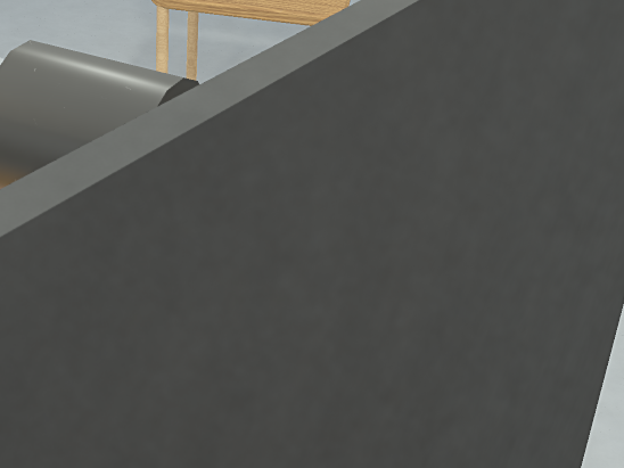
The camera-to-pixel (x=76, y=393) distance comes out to 431 millimetres.
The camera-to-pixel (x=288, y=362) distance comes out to 581 millimetres.
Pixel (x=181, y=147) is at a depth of 437 millimetres.
